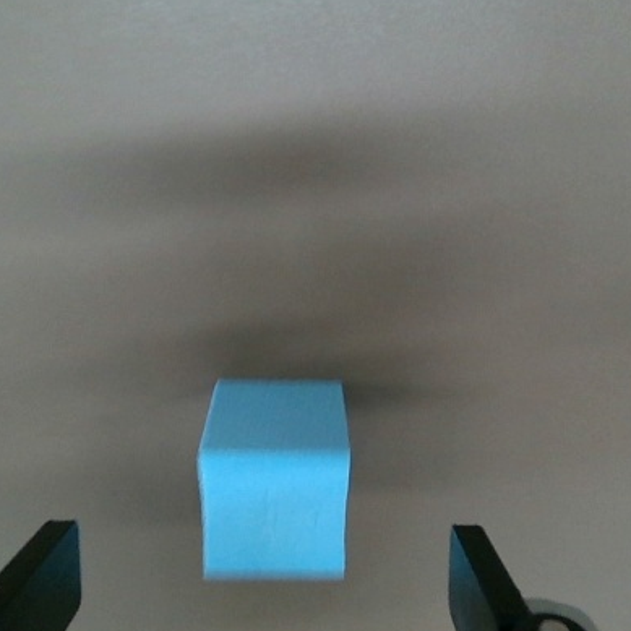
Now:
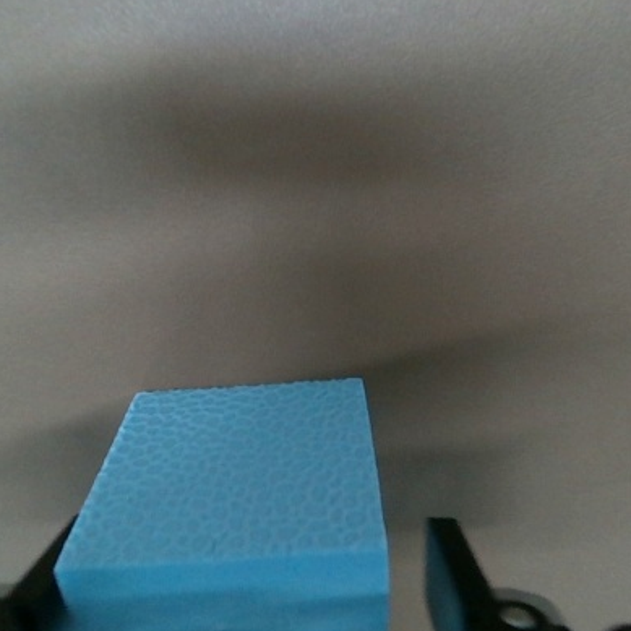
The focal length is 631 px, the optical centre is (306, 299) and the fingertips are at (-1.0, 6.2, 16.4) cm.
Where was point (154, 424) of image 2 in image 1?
[232, 396]
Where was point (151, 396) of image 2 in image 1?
[227, 383]
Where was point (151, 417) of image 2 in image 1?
[229, 394]
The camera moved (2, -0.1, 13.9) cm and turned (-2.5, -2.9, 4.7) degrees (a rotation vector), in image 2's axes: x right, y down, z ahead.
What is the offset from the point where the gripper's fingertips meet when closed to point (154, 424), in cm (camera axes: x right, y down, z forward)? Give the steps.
In image 1: (232, 396)
Lens distortion: small
Without the rotation = (232, 396) rotated by (2.5, 2.9, -4.7) degrees = (271, 372)
Shift in x = 271 - 154 = 117 px
Pixels from centre = 271 - 306 = -35 px
Depth = (focal length * move right - pixels from centre * move ahead) / shift = (631 * 2 - (-35) * 13.9) / 117 = (1262 - (-486.5)) / 117 = 1748.5 / 117 = 14.9 cm
Right of the camera = (x - centre x) * depth / focal length = (154 - 306) * 14.9 / 631 = -3.6 cm
Down from the camera = (y - centre y) * depth / focal length = (424 - 299) * 14.9 / 631 = 3.0 cm
From the fingertips = (right, down, depth) - fingertips = (-3.6, 3.0, 14.9) - (-1.0, 6.2, 16.4) = (-2.6, -3.2, -1.5) cm
If I closed now, would that point be between the fingertips? no
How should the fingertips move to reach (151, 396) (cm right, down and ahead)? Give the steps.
In image 1: (227, 383)
Lens distortion: small
Without the rotation = (227, 383) rotated by (2.5, 2.9, -4.7) degrees = (265, 360)
Shift in x = 265 - 151 = 114 px
Pixels from centre = 265 - 306 = -41 px
Depth = (focal length * move right - pixels from centre * move ahead) / shift = (631 * 2 - (-41) * 13.9) / 114 = (1262 - (-569.9)) / 114 = 1831.9 / 114 = 16.1 cm
Right of the camera = (x - centre x) * depth / focal length = (151 - 306) * 16.1 / 631 = -4.0 cm
Down from the camera = (y - centre y) * depth / focal length = (396 - 299) * 16.1 / 631 = 2.5 cm
From the fingertips = (right, down, depth) - fingertips = (-4.0, 2.5, 16.1) - (-1.0, 6.2, 16.4) = (-3.0, -3.7, -0.3) cm
If I closed now, would that point be between the fingertips? no
